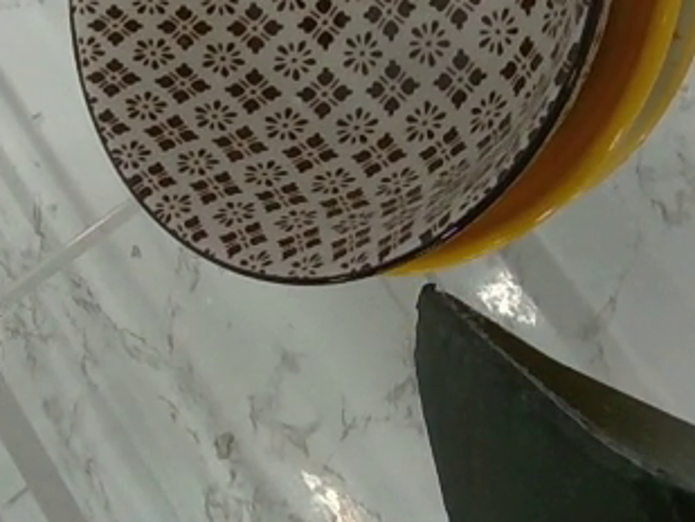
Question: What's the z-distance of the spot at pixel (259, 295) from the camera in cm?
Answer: I'd estimate 31.8 centimeters.

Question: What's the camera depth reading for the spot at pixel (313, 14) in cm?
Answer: 20.8 centimeters or so.

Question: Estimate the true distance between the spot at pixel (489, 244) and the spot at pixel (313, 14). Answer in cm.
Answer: 7.8 centimeters

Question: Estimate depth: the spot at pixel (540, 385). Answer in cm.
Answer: Close to 10.5 centimeters.

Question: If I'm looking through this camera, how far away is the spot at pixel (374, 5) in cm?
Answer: 20.1 centimeters.

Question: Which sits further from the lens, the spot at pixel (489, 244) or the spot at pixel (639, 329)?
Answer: My answer is the spot at pixel (639, 329).

